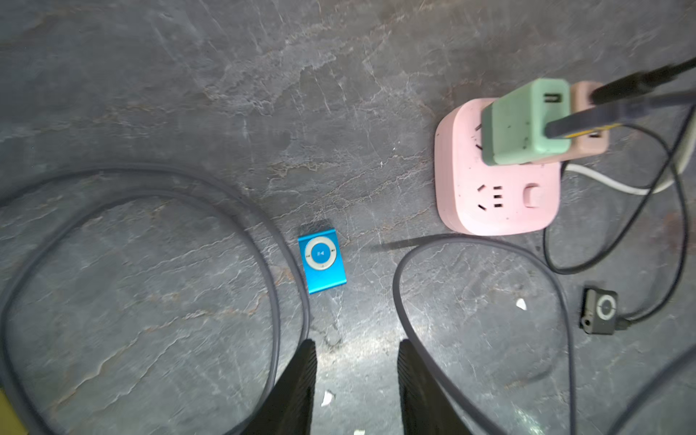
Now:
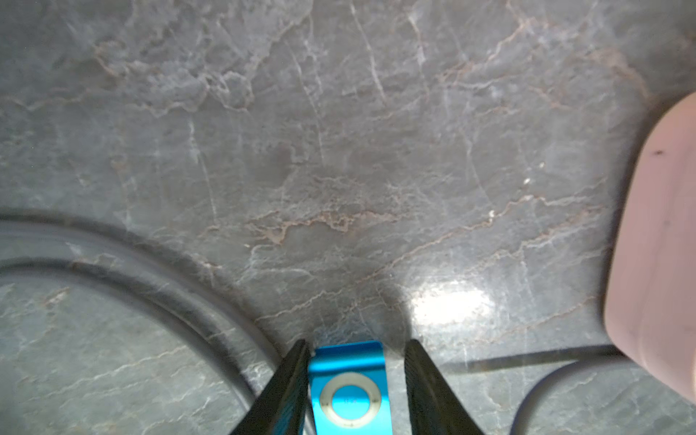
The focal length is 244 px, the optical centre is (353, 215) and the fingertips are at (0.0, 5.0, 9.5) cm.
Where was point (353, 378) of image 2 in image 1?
[321, 239]
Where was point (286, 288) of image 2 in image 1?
[287, 201]
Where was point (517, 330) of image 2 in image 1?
[402, 222]
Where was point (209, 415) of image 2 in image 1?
[239, 283]
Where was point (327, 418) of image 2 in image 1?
[309, 263]
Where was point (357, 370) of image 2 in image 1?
[324, 235]
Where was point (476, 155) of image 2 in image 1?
[371, 137]
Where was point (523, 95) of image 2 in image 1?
[386, 114]
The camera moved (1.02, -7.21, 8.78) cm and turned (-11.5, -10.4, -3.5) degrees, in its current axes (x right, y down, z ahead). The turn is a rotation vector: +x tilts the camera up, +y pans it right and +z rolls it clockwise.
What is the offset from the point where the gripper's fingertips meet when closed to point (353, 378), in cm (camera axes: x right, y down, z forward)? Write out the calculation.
Match in image 1: (321, 239)
Lens distortion: small
Corrected for the turn = (321, 239) rotated by (11.5, 10.4, 3.5) degrees = (366, 189)
Shift in y = 189 - 378 = -189 px
Pixels from centre = 189 - 215 = -26 px
Depth = (focal length * move down - pixels from centre * move ahead) / shift = (244 * (-7.21) - (-26) * 8.78) / (-189) = (-1759.24 - (-228.28)) / (-189) = -1530.96 / (-189) = 8.1 cm
Right of the camera: about 0.0 cm
Down from the camera: about 5.1 cm
Offset = (right, down, depth) - fingertips = (0.0, 5.1, 8.1) - (0.0, 5.0, 9.5) = (0.0, 0.1, -1.4) cm
Is that point where the fingertips would close? yes
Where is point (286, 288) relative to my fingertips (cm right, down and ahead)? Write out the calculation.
Match in image 1: (287, 201)
Lens distortion: small
Corrected for the turn = (287, 201) rotated by (11.5, 10.4, 3.5) degrees = (334, 149)
Shift in y = 149 - 288 = -139 px
Pixels from centre = 149 - 215 = -66 px
Depth = (focal length * move down - pixels from centre * move ahead) / shift = (244 * (-7.21) - (-66) * 8.78) / (-139) = (-1759.24 - (-579.48)) / (-139) = -1179.76 / (-139) = 8.5 cm
Right of the camera = (x - centre x) * depth / focal length = (286 - 353) * 8.5 / 244 = -2.3 cm
Down from the camera = (y - centre y) * depth / focal length = (288 - 215) * 8.5 / 244 = 2.5 cm
Offset = (right, down, depth) - fingertips = (-2.3, 2.5, 8.5) - (0.0, 5.0, 9.5) = (-2.3, -2.5, -1.0) cm
Is that point where the fingertips would close? no
